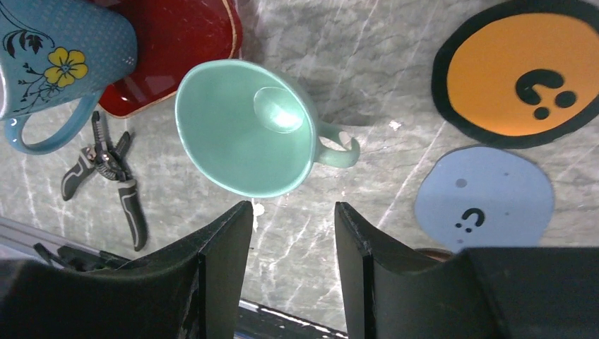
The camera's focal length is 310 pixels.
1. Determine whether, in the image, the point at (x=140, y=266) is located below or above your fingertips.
below
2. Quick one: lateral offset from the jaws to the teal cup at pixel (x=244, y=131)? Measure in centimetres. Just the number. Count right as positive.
-4.0
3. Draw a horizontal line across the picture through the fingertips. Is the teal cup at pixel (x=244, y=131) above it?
yes
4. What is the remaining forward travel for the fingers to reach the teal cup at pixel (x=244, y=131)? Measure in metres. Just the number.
0.087
